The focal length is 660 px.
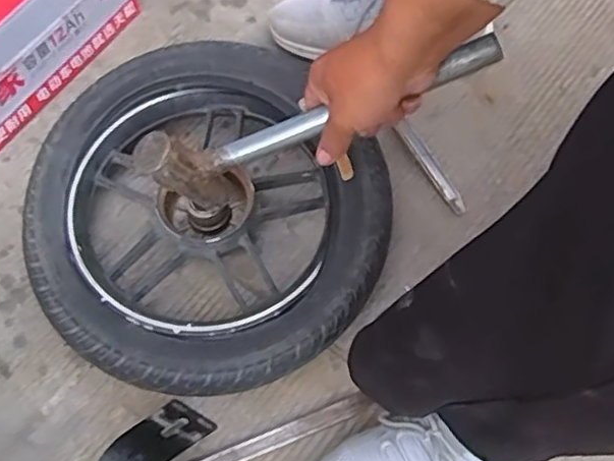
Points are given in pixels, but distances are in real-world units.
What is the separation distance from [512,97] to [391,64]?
1.268 ft

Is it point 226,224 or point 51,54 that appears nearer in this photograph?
point 226,224

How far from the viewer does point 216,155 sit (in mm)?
571

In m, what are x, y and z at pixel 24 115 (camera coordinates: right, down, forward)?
(-0.327, -0.133, 0.760)

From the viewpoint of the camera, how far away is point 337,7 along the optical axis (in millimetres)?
762

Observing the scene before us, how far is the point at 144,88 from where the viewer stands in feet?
2.289

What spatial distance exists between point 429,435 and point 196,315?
0.880ft

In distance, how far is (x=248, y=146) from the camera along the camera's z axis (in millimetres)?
565

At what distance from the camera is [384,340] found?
418 mm

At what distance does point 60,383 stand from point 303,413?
0.243 meters

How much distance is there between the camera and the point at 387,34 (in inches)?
17.36

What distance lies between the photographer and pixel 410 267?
27.63 inches

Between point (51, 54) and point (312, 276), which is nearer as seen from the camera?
point (312, 276)

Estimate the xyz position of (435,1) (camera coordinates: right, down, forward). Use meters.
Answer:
(0.078, -0.139, 0.411)

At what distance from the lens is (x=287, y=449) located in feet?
1.988

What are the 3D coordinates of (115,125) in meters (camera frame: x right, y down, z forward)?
(-0.200, -0.109, 0.687)

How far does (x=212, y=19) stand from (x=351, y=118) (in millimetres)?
432

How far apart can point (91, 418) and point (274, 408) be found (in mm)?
177

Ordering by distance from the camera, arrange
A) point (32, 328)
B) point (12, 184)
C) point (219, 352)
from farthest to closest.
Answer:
point (12, 184) > point (32, 328) > point (219, 352)

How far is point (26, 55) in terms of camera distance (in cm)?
71.7

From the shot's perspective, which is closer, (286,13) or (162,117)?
(162,117)

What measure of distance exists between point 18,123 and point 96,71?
12.0 cm

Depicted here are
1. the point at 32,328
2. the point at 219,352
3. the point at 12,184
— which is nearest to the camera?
the point at 219,352
